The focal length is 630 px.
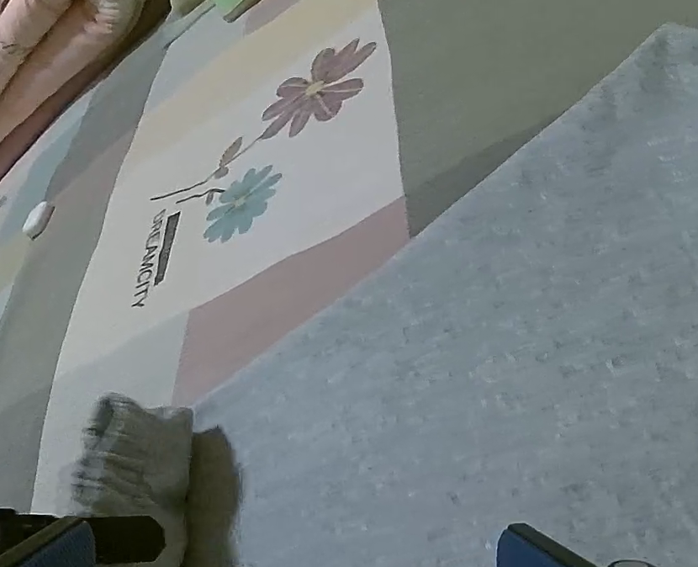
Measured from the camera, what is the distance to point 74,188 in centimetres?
76.6

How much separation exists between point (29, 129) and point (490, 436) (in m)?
1.26

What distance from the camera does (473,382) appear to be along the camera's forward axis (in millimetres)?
232

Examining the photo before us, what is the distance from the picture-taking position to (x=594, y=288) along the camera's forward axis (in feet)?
0.71

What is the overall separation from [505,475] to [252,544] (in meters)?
0.12

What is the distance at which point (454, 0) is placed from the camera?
0.41m

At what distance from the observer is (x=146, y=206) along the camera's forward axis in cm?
56.3

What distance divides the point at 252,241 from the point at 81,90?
35.55 inches

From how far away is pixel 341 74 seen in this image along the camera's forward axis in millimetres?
456

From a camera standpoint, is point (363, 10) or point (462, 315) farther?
point (363, 10)

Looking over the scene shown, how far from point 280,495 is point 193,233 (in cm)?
26.4

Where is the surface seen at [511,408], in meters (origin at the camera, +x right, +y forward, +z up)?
(0.058, 0.216, -0.043)

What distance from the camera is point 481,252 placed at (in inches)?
10.20

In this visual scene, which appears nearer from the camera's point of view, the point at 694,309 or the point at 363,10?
the point at 694,309

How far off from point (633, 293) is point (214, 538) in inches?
8.25

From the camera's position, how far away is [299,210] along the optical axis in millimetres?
391

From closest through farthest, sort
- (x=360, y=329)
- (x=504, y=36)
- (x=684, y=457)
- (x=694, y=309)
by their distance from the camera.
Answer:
(x=684, y=457) < (x=694, y=309) < (x=360, y=329) < (x=504, y=36)

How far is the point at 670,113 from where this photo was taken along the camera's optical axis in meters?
0.23

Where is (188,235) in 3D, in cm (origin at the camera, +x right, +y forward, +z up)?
(-12.2, 47.6, 3.9)

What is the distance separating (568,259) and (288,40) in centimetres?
42.1

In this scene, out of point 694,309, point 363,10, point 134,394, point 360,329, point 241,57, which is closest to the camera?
point 694,309

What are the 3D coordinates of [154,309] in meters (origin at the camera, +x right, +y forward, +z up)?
(-0.142, 0.446, -0.017)
